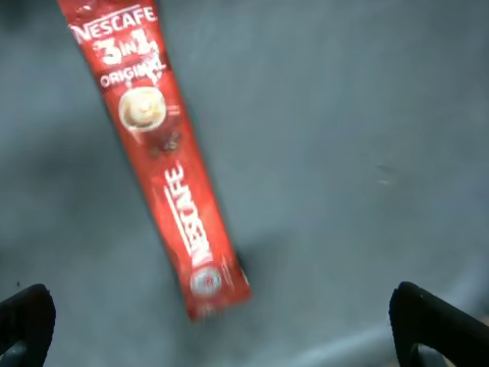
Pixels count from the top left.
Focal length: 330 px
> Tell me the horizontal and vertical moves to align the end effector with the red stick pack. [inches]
2 inches left / 3 inches up.
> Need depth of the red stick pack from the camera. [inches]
5 inches.
